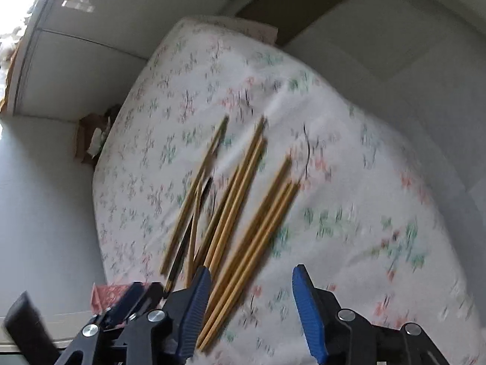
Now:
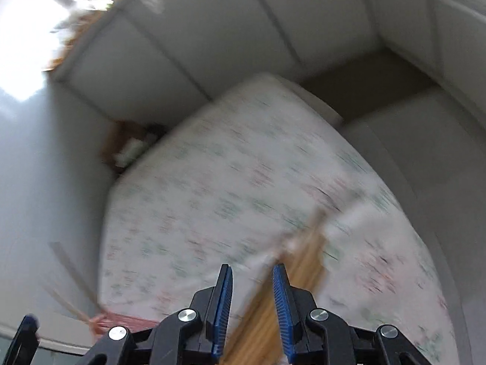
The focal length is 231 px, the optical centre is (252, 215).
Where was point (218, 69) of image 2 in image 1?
[151, 34]
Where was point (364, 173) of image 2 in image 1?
[280, 65]
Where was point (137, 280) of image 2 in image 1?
[125, 251]
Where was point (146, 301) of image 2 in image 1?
[134, 267]
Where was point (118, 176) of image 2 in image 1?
[95, 166]
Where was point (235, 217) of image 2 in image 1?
[174, 158]
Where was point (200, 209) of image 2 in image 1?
[149, 163]
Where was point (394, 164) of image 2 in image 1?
[351, 58]
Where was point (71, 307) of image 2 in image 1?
[90, 302]
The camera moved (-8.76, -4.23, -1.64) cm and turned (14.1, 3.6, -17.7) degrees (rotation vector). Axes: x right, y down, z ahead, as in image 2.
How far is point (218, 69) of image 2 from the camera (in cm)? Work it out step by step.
Match in image 1: (151, 34)
Lens distortion: too large to triangulate
Estimated depth ~ 76.6 cm
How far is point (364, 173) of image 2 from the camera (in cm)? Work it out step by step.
Match in image 1: (280, 65)
Lens distortion: too large to triangulate
Estimated depth ~ 26.8 cm
